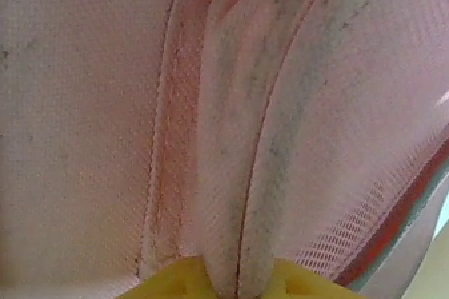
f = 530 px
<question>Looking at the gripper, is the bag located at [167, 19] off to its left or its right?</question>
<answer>left</answer>
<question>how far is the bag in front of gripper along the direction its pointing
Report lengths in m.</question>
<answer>0.023</answer>
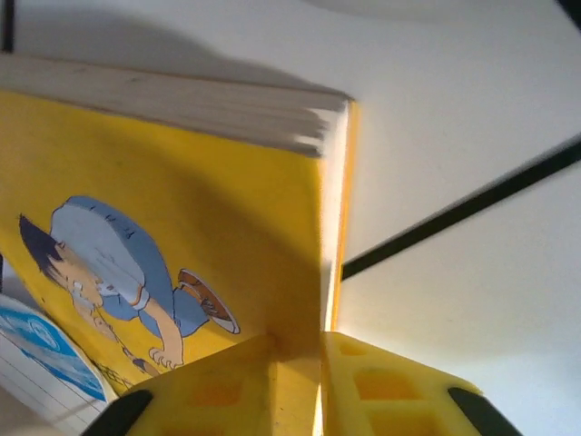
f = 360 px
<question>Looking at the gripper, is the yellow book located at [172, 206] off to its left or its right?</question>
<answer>left</answer>
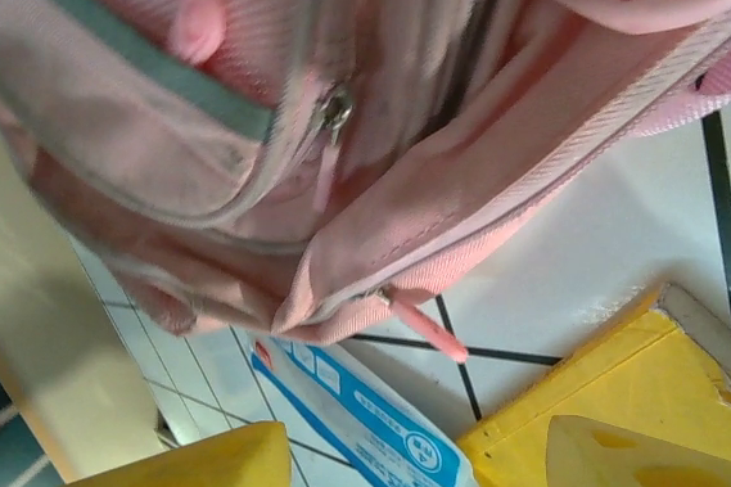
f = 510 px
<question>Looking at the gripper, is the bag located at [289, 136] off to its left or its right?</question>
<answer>left</answer>
